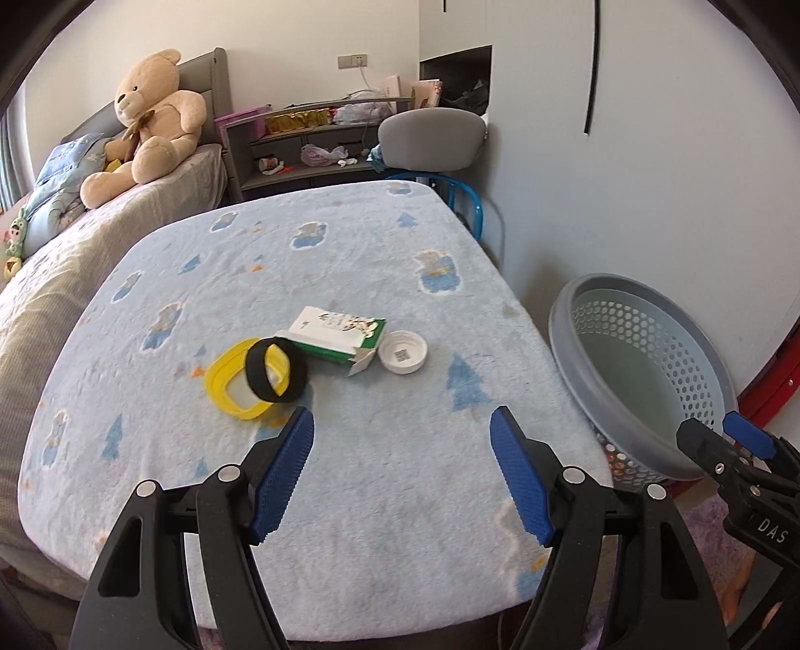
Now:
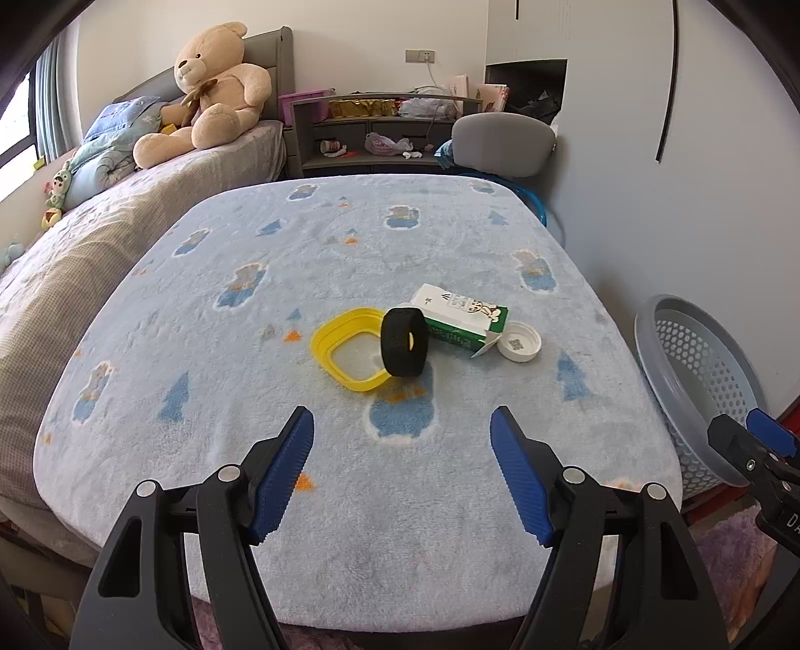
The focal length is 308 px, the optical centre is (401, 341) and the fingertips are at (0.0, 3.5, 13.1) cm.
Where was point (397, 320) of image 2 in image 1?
[257, 353]
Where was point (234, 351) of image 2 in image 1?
[154, 391]
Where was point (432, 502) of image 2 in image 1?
[307, 521]
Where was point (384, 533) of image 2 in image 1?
[267, 549]
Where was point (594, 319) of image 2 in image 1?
[502, 314]
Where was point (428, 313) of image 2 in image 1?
[301, 338]
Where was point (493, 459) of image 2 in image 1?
[367, 478]
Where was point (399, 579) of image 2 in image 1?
[283, 591]
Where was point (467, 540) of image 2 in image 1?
[342, 558]
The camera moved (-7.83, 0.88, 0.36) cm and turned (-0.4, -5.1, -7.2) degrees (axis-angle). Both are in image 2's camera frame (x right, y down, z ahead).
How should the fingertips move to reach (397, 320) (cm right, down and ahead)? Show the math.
In image 1: (257, 353)
Lens distortion: too large to triangulate
Depth: about 19.8 cm
Right of the camera = (x - centre x) * depth / focal length = (397 - 401) * 19.8 / 308 = -0.3 cm
Down from the camera = (y - centre y) * depth / focal length = (320 - 341) * 19.8 / 308 = -1.4 cm
From the fingertips = (right, down, depth) - fingertips = (-0.3, -1.4, 19.8) - (0.0, 3.5, 13.1) = (-0.3, -4.9, 6.7) cm
Between the fingers? no
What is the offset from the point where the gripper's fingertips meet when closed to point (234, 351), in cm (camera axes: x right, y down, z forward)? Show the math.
In image 1: (154, 391)
Lens distortion: too large to triangulate
Depth: about 24.8 cm
Right of the camera: about -15.0 cm
Down from the camera: about 0.9 cm
From the fingertips = (right, down, depth) - fingertips = (-15.0, 0.9, 24.8) - (0.0, 3.5, 13.1) = (-15.0, -2.6, 11.7) cm
Between the fingers? no
